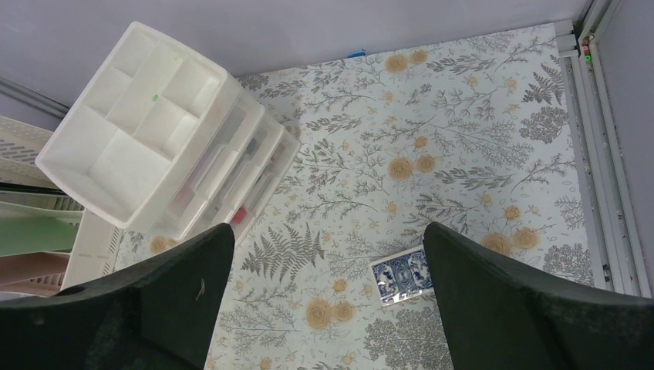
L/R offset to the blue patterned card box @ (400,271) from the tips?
From here, 102 millimetres to the right.
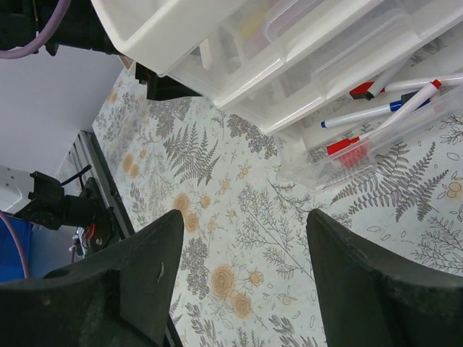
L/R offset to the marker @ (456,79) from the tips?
From here, 179 millimetres to the right.
